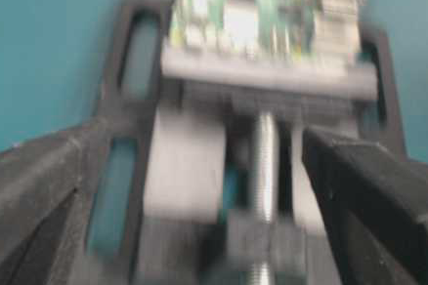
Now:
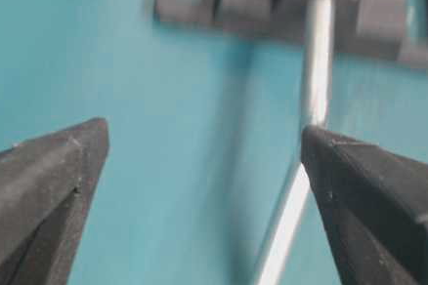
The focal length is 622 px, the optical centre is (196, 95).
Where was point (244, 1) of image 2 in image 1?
[166, 269]
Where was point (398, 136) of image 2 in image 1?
out of view
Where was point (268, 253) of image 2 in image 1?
out of view
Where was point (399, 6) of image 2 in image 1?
hidden
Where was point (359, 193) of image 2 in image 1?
on the gripper
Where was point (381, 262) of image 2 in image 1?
on the gripper
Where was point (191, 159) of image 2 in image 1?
out of view
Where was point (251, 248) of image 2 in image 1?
out of view
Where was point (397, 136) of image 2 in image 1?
out of view
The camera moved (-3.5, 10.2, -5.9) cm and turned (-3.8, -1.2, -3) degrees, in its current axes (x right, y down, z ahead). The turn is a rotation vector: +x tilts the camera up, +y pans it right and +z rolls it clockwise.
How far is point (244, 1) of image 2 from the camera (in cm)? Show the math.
Same point in image 1: (166, 269)
Lens distortion: small
Without the rotation = (166, 269) rotated by (3.8, 1.2, 3) degrees = (172, 224)
Shift in y = 224 - 1 = 223 px
Pixels from centre = 224 - 95 = 129 px
Depth = (focal length * move down - pixels from centre * move ahead) / shift = (622 * 10.2 - 129 * (-5.9)) / 223 = (6344.4 - (-761.1)) / 223 = 7105.5 / 223 = 31.9 cm
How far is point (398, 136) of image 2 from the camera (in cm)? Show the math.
Same point in image 1: out of view, so can't triangulate
Depth ≈ 31.8 cm
